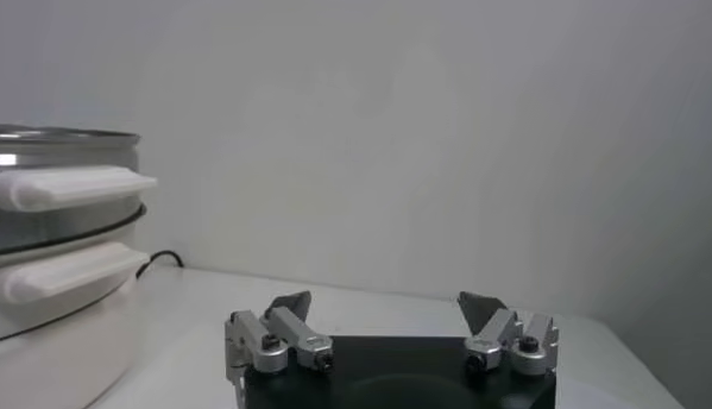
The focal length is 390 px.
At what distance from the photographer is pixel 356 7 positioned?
532 millimetres

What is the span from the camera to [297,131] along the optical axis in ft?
1.89

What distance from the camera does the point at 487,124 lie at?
1.710 ft

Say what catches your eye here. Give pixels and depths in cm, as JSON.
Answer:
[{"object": "steamer", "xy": [56, 226], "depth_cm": 27.1}]

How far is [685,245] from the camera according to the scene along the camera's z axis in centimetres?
50.1

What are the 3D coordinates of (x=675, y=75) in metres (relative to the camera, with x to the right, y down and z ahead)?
(0.397, -0.160, 0.468)

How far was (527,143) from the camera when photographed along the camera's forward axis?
20.30 inches

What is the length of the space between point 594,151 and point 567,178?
0.158 ft

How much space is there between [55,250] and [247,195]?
34.7 cm

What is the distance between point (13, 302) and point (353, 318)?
34.9cm

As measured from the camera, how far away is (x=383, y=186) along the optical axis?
1.853 feet

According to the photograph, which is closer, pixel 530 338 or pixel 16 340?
pixel 530 338

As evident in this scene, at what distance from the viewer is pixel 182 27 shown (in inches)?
23.27

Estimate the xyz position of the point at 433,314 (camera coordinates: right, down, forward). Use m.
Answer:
(0.107, 0.152, 0.533)

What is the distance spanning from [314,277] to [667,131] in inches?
20.60

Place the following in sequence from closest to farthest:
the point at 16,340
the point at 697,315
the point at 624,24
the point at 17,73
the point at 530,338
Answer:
the point at 530,338, the point at 16,340, the point at 624,24, the point at 697,315, the point at 17,73

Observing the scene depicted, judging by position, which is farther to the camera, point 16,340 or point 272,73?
point 272,73

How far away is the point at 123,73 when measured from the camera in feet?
2.04
